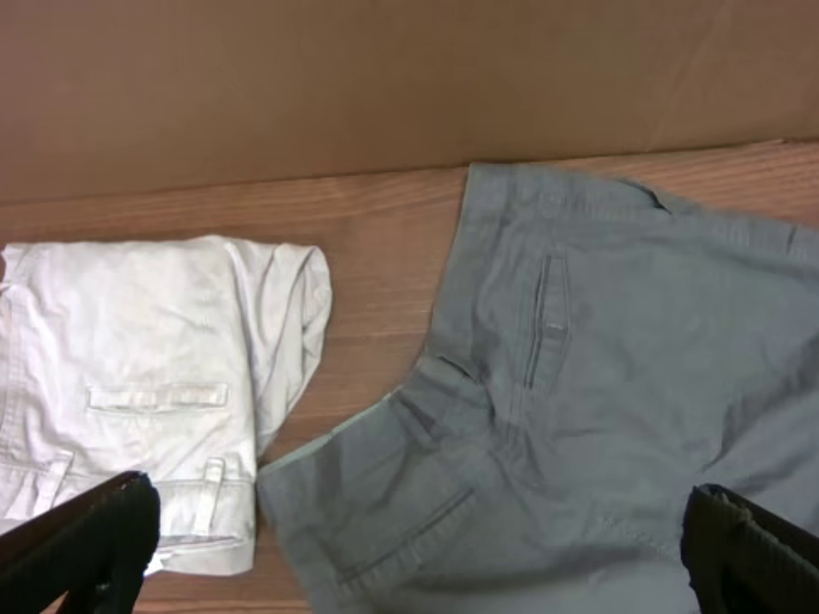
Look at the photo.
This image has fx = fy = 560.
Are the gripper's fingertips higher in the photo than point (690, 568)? yes
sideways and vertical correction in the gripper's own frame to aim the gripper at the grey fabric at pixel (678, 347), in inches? right: 8.6 / down: 6.5
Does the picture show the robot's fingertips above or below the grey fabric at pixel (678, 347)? below
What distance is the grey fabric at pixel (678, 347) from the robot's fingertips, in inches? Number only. 17.1
